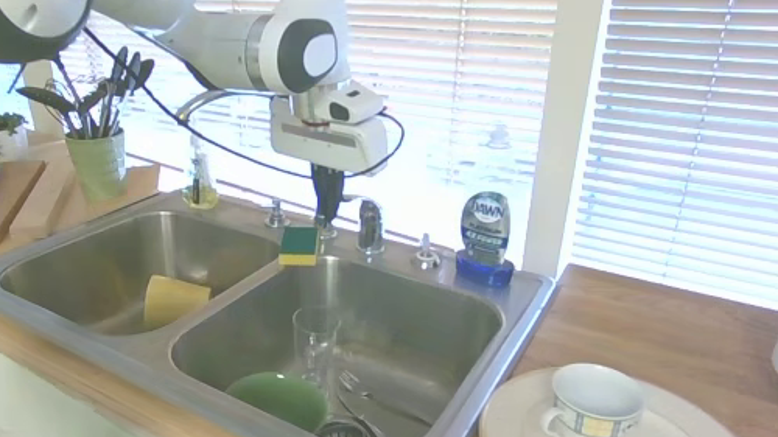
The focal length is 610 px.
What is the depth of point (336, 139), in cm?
83.1
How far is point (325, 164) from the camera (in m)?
0.864
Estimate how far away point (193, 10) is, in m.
0.709
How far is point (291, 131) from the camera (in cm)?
88.8
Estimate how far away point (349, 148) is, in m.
0.819
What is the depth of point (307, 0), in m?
0.722
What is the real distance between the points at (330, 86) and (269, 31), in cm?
12.9
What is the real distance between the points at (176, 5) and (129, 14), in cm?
4.1
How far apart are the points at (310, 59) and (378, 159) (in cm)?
17.1
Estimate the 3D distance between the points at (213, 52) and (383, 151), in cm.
25.2
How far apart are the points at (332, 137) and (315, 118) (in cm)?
4.1
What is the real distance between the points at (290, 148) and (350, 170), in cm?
11.6
